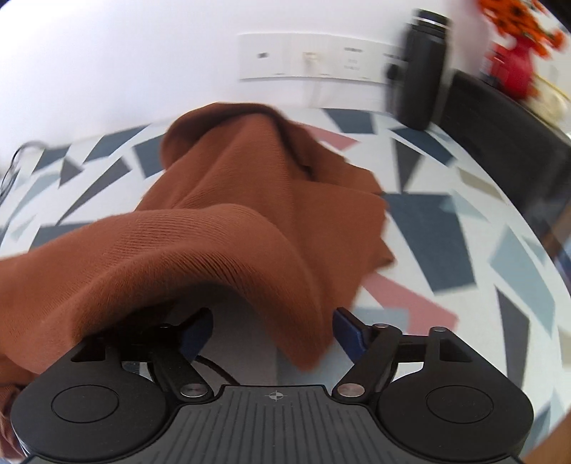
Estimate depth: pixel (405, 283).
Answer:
215 mm
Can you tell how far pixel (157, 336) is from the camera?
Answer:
82 mm
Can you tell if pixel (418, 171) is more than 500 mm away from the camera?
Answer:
no
